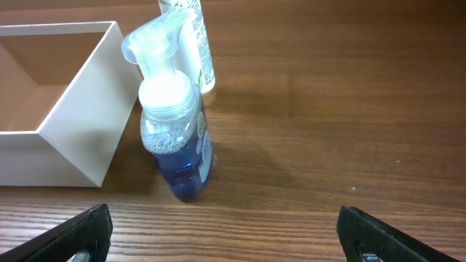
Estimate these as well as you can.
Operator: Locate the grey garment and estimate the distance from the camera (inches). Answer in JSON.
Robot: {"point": null, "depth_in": null}
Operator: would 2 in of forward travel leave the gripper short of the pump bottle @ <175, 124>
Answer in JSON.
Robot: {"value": true}
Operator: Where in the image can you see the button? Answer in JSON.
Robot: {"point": null}
